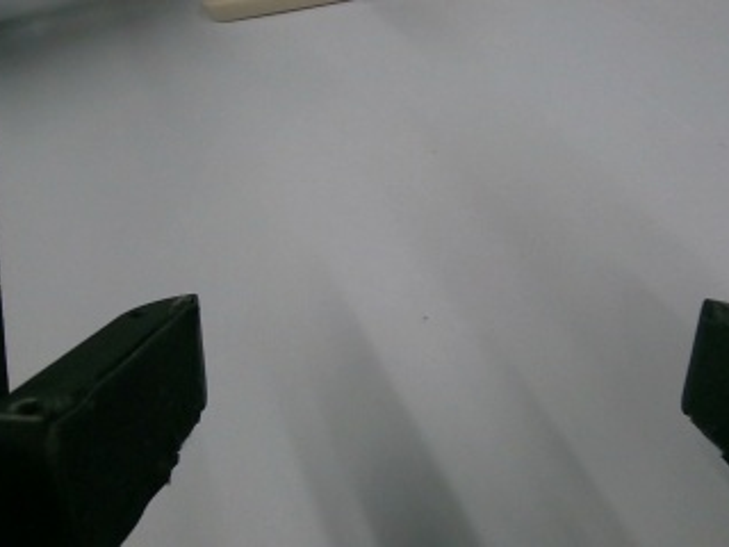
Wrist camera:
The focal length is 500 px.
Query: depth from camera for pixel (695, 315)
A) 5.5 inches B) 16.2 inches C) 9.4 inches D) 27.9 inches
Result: A)
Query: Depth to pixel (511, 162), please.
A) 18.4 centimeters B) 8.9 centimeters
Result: A)
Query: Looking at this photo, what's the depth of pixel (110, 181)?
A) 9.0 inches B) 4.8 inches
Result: A)
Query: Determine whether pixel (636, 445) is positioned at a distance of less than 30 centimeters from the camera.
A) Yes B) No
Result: A)
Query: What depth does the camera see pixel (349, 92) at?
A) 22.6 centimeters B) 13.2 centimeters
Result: A)
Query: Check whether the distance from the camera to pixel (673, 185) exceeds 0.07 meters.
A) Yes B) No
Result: A)
